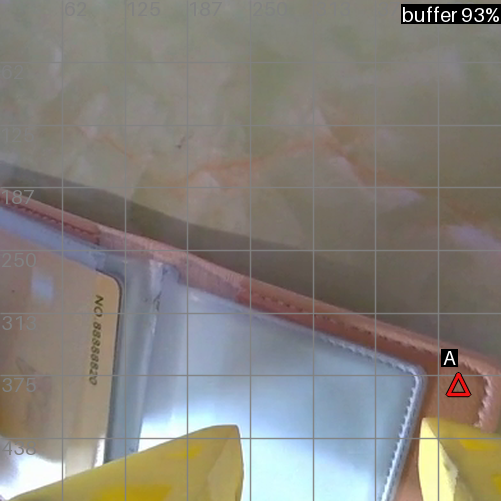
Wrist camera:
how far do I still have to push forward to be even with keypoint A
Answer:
Approximately 1.4 cm.
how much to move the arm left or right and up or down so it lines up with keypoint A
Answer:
2.7 cm right / 0.2 cm up.
